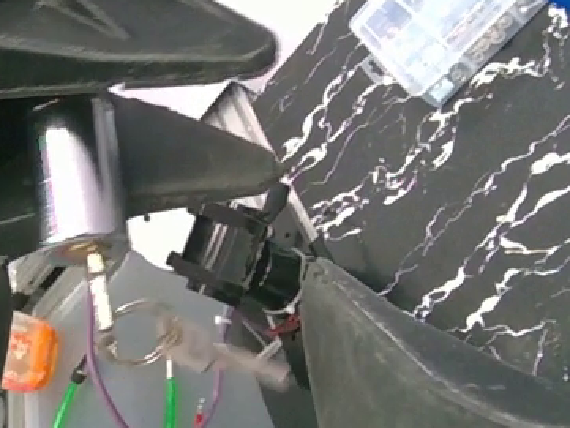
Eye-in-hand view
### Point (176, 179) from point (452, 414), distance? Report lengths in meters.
The distance is about 0.132 meters.

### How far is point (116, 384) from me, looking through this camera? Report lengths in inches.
I'd say 32.1 inches.

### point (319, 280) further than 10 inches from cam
no

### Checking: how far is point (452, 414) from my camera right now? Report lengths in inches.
Somewhere near 3.0 inches.

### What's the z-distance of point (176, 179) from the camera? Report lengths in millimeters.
Depth: 196 millimeters.

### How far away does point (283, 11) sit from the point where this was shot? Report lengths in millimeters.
Roughly 819 millimeters.

